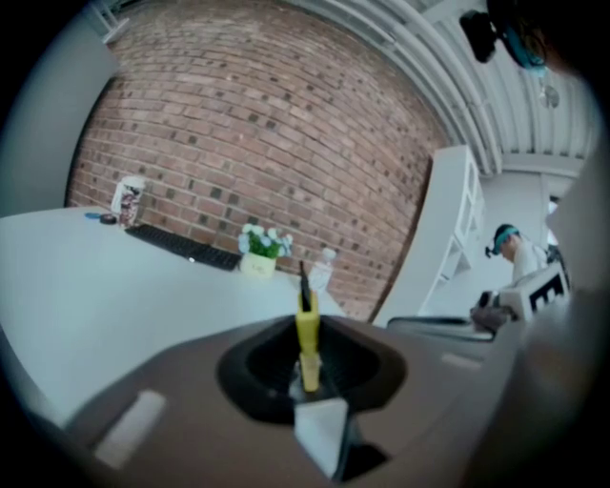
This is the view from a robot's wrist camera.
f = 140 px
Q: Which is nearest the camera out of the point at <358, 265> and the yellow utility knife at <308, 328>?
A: The nearer one is the yellow utility knife at <308, 328>.
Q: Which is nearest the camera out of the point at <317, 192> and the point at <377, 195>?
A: The nearer one is the point at <317, 192>.
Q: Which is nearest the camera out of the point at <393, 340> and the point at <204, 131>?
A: The nearer one is the point at <393, 340>.
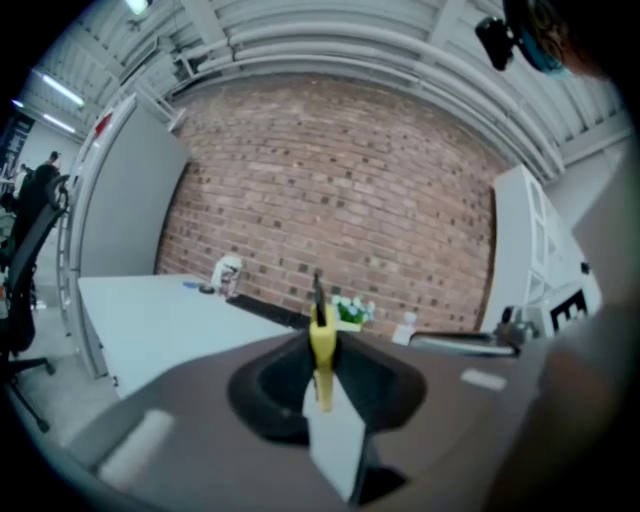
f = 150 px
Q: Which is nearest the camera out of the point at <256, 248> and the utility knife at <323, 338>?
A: The nearer one is the utility knife at <323, 338>.
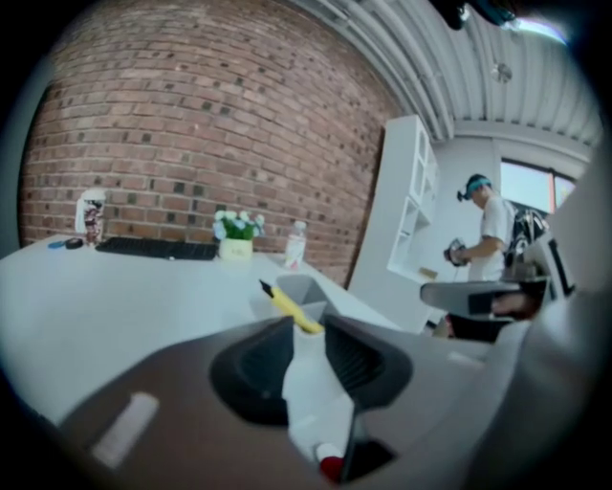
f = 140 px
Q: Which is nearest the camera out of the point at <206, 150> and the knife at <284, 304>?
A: The nearer one is the knife at <284, 304>.
